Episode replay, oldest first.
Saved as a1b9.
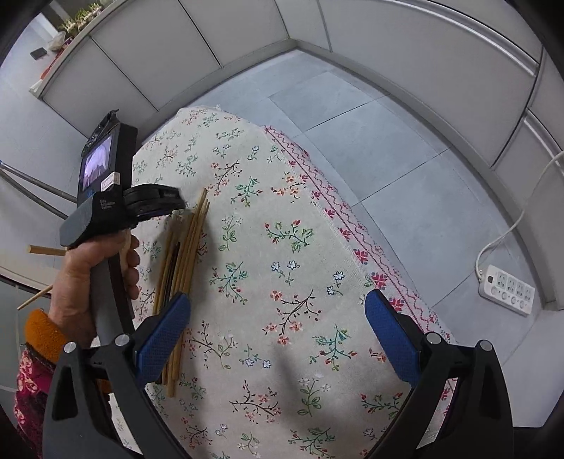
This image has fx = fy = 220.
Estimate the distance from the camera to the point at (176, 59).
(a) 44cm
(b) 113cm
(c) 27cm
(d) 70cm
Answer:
d
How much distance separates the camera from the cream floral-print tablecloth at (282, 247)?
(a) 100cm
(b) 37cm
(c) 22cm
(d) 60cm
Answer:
c
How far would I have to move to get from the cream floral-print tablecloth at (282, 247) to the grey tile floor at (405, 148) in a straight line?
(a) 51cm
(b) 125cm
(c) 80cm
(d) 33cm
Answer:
a
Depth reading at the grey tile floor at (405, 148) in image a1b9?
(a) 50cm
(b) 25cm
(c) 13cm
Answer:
a
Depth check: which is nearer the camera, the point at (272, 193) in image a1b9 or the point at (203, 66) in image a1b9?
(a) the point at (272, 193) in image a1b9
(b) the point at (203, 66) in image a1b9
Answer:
a
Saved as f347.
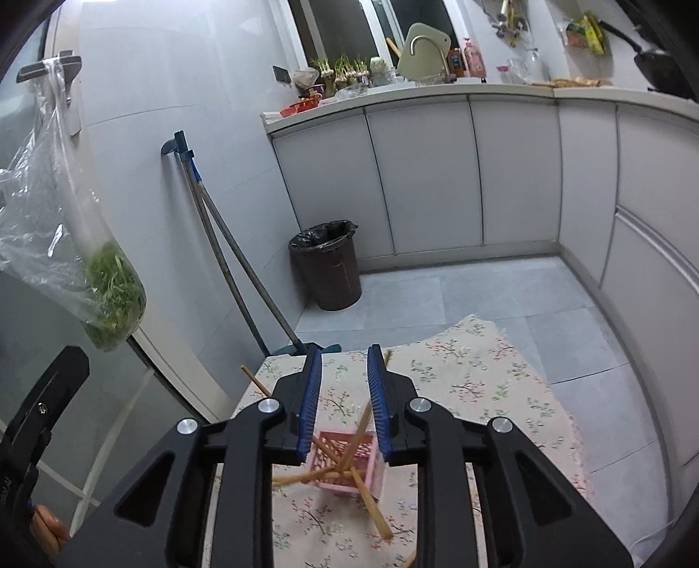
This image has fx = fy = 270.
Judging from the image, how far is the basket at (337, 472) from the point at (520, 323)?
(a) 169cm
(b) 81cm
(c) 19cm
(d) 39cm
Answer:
b
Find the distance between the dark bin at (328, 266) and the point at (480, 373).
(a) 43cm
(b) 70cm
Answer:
b
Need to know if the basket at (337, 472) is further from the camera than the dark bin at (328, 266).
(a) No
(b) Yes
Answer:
a
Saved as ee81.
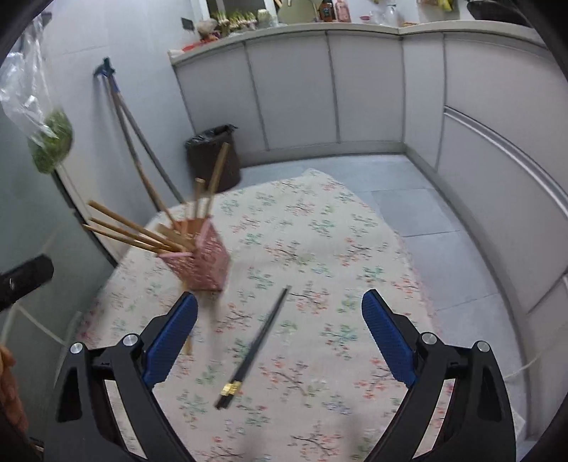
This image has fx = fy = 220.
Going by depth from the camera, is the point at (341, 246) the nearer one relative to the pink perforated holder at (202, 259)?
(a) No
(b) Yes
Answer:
a
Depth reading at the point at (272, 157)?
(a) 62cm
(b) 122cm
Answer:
b
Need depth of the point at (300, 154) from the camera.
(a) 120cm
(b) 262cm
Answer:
a
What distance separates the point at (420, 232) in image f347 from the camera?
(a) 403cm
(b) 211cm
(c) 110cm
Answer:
c
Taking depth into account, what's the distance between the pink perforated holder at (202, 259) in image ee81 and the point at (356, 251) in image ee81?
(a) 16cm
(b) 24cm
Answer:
b
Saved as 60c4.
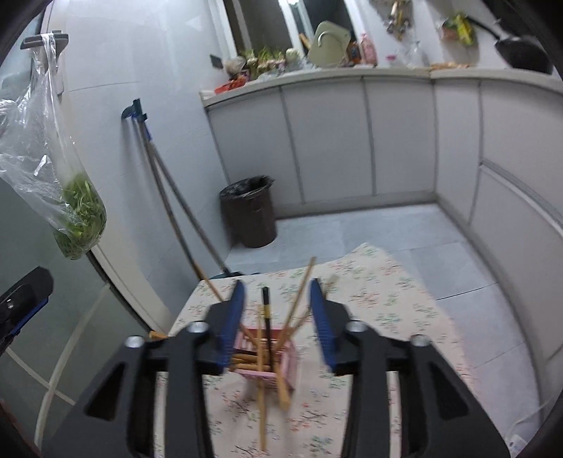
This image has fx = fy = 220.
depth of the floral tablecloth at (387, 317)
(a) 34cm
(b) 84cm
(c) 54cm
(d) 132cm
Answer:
a
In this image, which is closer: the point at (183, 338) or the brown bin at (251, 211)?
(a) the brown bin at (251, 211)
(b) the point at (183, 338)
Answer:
b
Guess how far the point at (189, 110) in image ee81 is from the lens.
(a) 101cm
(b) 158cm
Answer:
a
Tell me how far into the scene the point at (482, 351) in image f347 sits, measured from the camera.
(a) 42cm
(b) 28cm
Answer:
a
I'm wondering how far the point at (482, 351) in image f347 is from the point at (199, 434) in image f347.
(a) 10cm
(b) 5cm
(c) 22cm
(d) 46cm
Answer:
d
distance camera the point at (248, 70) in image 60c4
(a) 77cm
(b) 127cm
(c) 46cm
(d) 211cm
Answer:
b
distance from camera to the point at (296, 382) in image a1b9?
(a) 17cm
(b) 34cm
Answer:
a
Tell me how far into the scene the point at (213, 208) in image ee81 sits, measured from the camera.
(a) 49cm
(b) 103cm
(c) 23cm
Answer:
a
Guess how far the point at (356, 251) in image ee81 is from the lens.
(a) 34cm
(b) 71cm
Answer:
a
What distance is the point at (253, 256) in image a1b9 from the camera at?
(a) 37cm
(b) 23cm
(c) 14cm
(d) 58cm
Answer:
b
